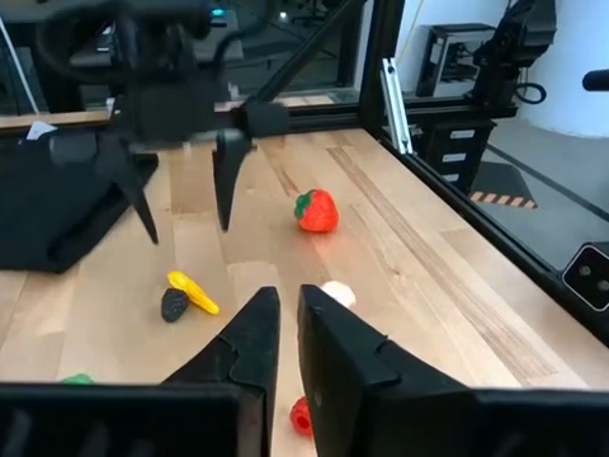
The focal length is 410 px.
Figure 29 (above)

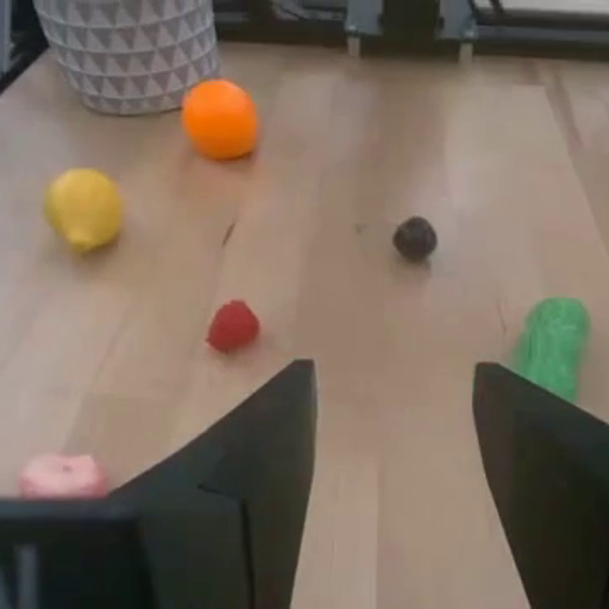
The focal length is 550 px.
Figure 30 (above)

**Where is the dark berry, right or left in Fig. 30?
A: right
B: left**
A

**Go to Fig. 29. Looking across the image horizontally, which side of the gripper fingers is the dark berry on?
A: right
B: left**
B

